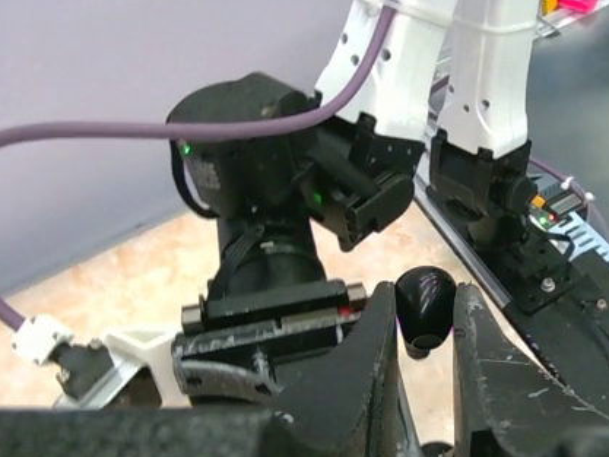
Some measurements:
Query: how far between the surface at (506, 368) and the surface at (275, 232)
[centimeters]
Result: 28 cm
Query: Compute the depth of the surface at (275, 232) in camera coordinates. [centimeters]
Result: 37 cm
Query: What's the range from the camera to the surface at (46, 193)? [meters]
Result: 0.78 m
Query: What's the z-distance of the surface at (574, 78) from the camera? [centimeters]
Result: 77 cm
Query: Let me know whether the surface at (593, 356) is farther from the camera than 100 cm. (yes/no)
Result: No
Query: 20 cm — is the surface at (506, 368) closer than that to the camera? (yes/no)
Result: Yes
